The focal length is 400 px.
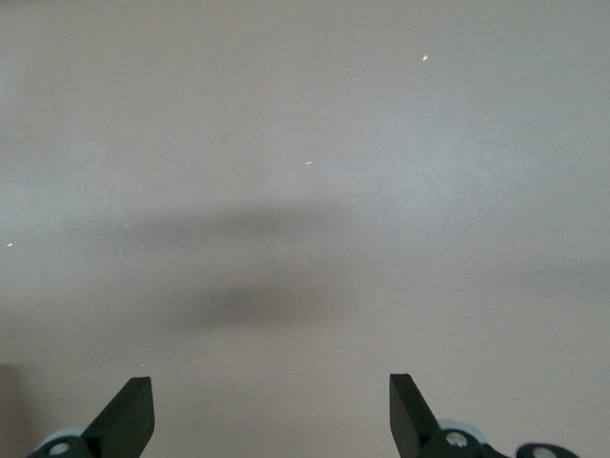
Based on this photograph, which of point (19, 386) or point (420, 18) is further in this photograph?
point (19, 386)

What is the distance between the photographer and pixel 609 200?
386 mm

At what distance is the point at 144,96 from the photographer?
0.418 metres

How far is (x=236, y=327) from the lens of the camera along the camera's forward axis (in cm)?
42.6

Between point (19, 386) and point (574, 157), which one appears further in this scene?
point (19, 386)

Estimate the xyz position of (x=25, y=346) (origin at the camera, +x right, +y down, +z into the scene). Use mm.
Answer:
(-320, 134, 449)

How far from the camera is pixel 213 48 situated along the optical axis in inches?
16.07

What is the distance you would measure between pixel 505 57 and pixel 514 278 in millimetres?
212

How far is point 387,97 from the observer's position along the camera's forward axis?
39.7 centimetres

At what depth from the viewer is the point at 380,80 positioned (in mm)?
396

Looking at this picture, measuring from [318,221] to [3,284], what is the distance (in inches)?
14.33

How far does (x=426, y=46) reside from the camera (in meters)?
0.390

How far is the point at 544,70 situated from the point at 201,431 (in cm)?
50.9

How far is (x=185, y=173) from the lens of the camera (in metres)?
0.419

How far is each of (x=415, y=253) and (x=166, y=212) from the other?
262 mm

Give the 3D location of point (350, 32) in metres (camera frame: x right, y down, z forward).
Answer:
(0.044, -0.192, 0.395)

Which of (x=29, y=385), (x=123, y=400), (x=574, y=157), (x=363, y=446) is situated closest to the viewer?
(x=123, y=400)

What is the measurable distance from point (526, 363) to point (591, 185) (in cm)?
18.5

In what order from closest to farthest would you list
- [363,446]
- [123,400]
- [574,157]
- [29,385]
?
[123,400] → [574,157] → [363,446] → [29,385]

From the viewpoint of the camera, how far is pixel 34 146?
1.417 feet

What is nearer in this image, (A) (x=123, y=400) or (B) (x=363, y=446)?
(A) (x=123, y=400)

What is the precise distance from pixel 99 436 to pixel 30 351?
43.1 cm

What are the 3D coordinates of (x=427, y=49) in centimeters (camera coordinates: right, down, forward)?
(11.8, -17.3, 39.0)
